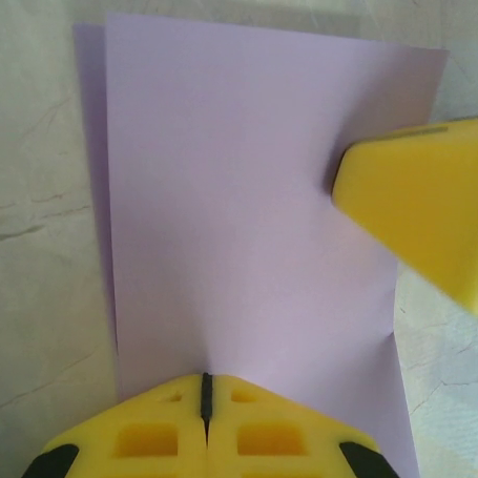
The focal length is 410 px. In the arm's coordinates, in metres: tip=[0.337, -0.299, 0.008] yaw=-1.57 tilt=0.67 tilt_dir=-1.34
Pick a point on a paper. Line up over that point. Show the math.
Paper: pixel (244, 278)
Spot straight below the gripper: (205, 399)
Offset right in the picture ≈ 0.004 m
Offset up in the picture ≈ 0.031 m
Picture right, in the arm's axes = (cos(yaw), sin(yaw)) = (cos(-1.57), sin(-1.57)) = (0.001, -1.000)
Picture up, in the arm's axes = (-sin(yaw), cos(yaw)) = (1.000, 0.001)
Move = offset right × picture right + offset up × picture up = 0.004 × (0.001, -1.000) + 0.031 × (1.000, 0.001) = (0.031, -0.004) m
Goal = tip + move = (0.337, -0.299) + (0.031, -0.004) = (0.368, -0.303) m
Length of the move = √(0.031² + (-0.004)²) = 0.031 m
Already lined up (within 0.02 m)? 0.031 ≥ 0.02, so no
